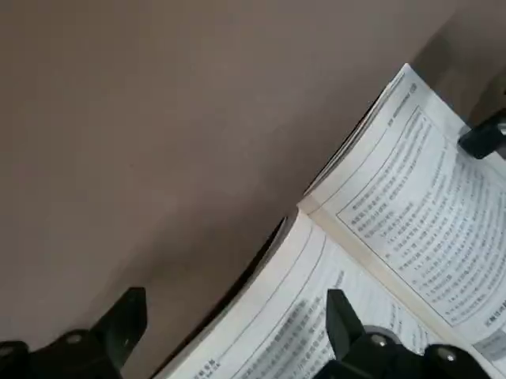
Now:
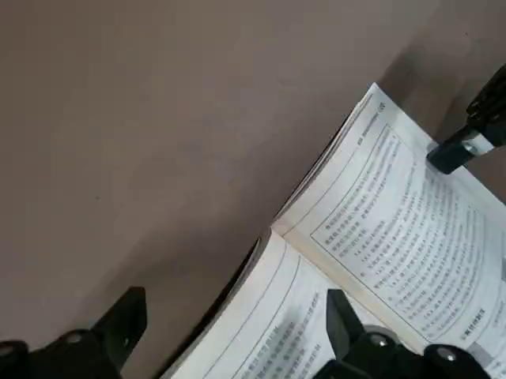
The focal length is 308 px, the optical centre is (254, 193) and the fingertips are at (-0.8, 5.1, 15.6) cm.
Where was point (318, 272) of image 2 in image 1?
[343, 252]
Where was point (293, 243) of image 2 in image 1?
[319, 222]
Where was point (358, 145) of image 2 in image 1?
[388, 126]
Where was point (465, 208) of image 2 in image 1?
[496, 194]
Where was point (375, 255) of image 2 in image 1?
[401, 237]
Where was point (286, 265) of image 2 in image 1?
[312, 244]
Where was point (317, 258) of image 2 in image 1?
[343, 238]
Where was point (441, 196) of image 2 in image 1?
[472, 181]
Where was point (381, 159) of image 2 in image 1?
[411, 141]
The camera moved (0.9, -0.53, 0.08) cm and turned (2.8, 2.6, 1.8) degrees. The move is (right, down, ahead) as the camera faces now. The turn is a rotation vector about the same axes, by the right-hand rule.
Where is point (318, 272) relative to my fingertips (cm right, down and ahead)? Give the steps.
Same point in image 1: (343, 252)
Lens distortion: small
Without the rotation = (343, 252) rotated by (-2.8, -2.6, -1.8) degrees = (331, 264)
Parallax in x = 331 − 318 = 13 px
Pixels from centre = 331 − 254 = 77 px
Depth = (focal length × move right − pixels from centre × move ahead) / parallax = (308 × 0.9 − 77 × 0.08) / 13 = (277.2 − 6.16) / 13 = 271.04 / 13 = 20.8 cm
Right of the camera = (x − centre x) × depth / focal length = (318 − 254) × 20.8 / 308 = 4.3 cm
Down from the camera = (y − centre y) × depth / focal length = (272 − 193) × 20.8 / 308 = 5.3 cm
From the fingertips = (right, down, depth) − fingertips = (4.3, 5.3, 20.8) − (-0.8, 5.1, 15.6) = (5.1, 0.2, 5.2) cm
Between the fingers? no
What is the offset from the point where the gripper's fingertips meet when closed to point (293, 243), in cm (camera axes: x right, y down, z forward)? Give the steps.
Same point in image 1: (319, 222)
Lens distortion: small
Without the rotation = (319, 222) rotated by (-2.8, -2.6, -1.8) degrees = (306, 235)
Parallax in x = 306 − 293 = 13 px
Pixels from centre = 306 − 254 = 52 px
Depth = (focal length × move right − pixels from centre × move ahead) / parallax = (308 × 0.9 − 52 × 0.08) / 13 = (277.2 − 4.16) / 13 = 273.04 / 13 = 21.0 cm
Right of the camera = (x − centre x) × depth / focal length = (293 − 254) × 21.0 / 308 = 2.7 cm
Down from the camera = (y − centre y) × depth / focal length = (243 − 193) × 21.0 / 308 = 3.4 cm
From the fingertips = (right, down, depth) − fingertips = (2.7, 3.4, 21.0) − (-0.8, 5.1, 15.6) = (3.5, -1.7, 5.4) cm
Between the fingers? no
